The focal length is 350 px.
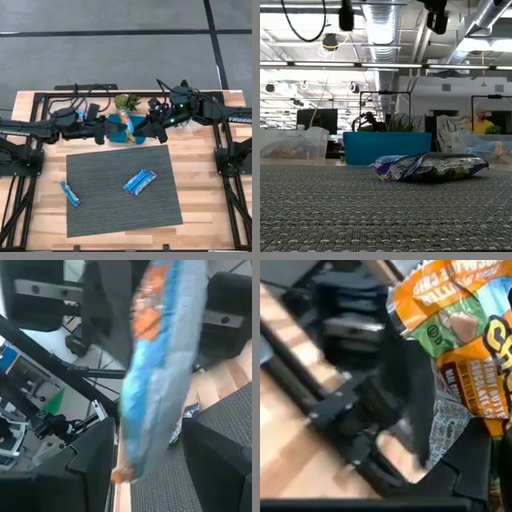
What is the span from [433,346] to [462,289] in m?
0.017

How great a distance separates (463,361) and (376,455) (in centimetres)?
60.1

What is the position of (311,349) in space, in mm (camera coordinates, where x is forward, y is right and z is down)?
(776, -148, -77)

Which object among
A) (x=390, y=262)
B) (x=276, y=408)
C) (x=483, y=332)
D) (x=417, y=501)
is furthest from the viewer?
(x=390, y=262)

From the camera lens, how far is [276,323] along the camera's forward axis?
2.411 ft

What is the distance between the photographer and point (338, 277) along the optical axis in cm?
20.0

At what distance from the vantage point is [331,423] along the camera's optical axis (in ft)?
2.074

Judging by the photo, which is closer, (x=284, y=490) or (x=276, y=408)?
(x=284, y=490)

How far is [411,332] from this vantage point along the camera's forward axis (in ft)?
0.312

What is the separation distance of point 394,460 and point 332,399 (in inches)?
7.22

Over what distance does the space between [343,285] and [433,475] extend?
14.2 centimetres

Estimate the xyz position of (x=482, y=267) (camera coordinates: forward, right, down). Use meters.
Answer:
(0.088, 0.025, -0.031)

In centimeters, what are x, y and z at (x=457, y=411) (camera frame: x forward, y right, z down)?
(10.0, 2.1, 0.8)

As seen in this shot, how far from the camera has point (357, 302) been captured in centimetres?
20.1

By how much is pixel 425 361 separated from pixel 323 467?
1.529 feet

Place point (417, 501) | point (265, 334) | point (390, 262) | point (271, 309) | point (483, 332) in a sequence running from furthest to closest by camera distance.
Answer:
point (390, 262) → point (271, 309) → point (265, 334) → point (483, 332) → point (417, 501)

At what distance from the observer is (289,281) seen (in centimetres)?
289.1

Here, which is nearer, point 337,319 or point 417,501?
point 417,501

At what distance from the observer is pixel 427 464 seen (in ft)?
0.430

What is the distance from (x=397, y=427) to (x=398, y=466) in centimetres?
13.9

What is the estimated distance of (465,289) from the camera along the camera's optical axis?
0.089m

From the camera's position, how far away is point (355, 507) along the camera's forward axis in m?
0.037

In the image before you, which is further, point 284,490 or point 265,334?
point 265,334
